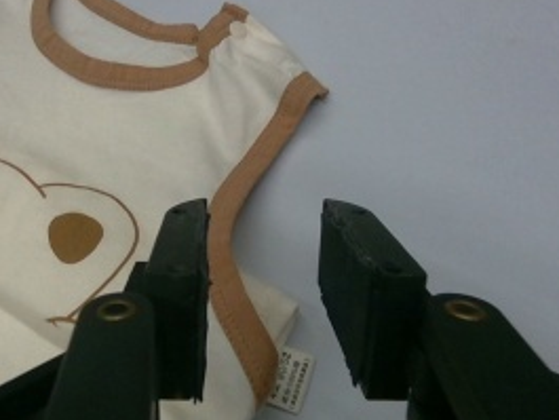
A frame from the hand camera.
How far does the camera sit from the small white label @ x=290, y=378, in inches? Close to 6.2 inches.
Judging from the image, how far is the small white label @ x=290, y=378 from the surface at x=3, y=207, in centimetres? My estimate is 13.7 centimetres.
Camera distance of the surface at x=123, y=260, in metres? Estimated at 0.173 metres.
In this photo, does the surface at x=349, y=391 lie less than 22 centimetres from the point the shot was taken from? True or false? True
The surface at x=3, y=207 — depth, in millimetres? It's 183 millimetres away.
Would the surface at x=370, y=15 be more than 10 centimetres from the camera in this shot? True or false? True
